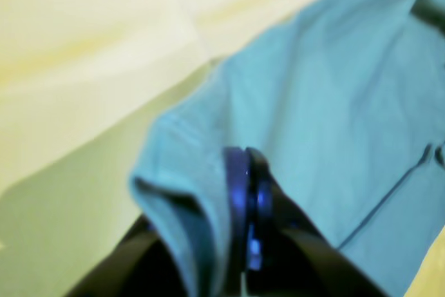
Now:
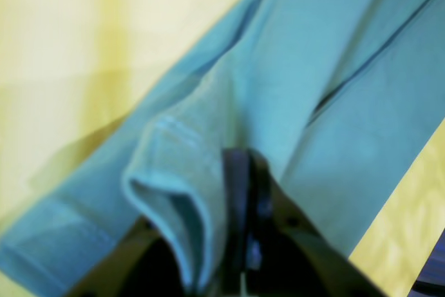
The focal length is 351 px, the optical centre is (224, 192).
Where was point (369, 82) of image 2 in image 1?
[352, 253]
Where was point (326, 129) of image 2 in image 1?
hidden
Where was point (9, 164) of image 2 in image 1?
out of view
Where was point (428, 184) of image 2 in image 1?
out of view
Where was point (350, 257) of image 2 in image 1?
out of view
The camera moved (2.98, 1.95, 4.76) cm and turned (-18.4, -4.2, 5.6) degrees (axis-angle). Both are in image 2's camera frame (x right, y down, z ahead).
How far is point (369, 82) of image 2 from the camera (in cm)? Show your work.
Same point in image 1: (352, 253)
Lens distortion: small
With the camera's turn undone = (352, 253) rotated by (18.4, 4.2, -5.6) degrees = (382, 125)
Disparity in y = 125 - 82 = 43 px
Pixels from centre = 125 - 192 = -67 px
Depth = (focal length · move down - pixels from centre · move ahead) / disparity = (351 · 1.95 - (-67) · 4.76) / 43 = (684.45 - (-318.92)) / 43 = 1003.37 / 43 = 23.3 cm
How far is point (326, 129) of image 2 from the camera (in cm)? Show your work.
Same point in image 1: hidden, so can't triangulate
Depth ≈ 21.6 cm
